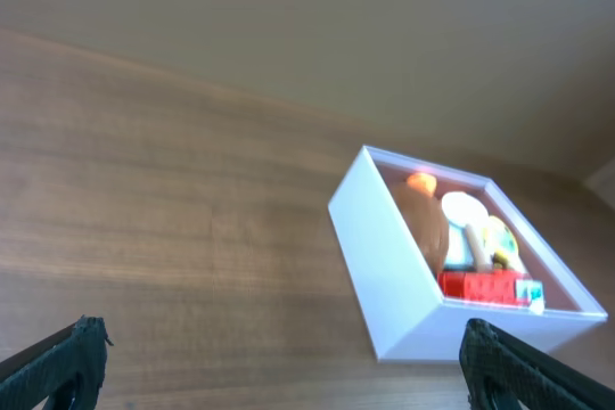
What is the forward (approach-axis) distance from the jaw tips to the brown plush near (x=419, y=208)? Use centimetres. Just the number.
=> 25.0
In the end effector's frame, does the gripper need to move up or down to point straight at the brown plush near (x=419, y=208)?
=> down
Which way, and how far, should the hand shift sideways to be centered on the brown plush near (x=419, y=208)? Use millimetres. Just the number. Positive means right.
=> +130
